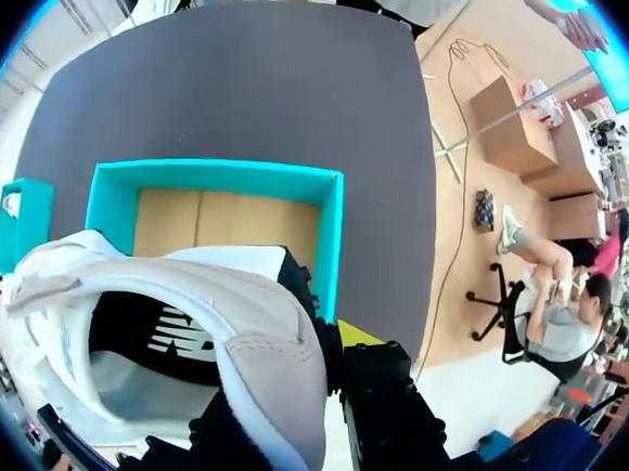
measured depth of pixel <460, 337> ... 124 cm.
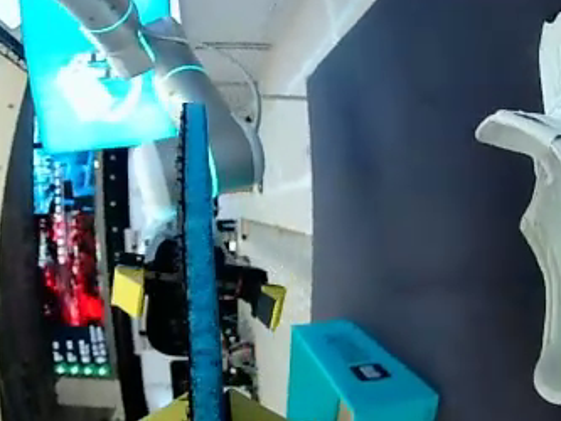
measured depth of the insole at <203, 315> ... 7 cm.
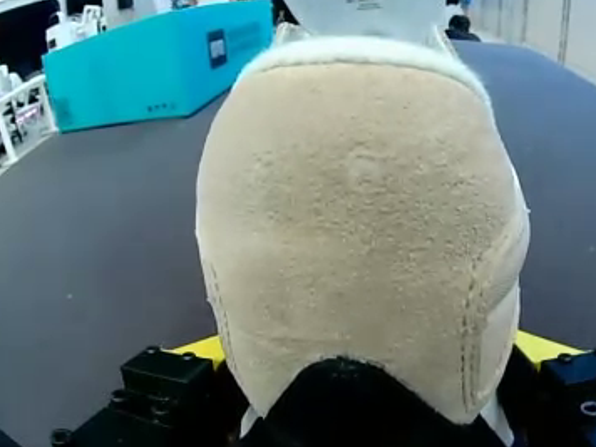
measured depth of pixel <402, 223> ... 6 cm.
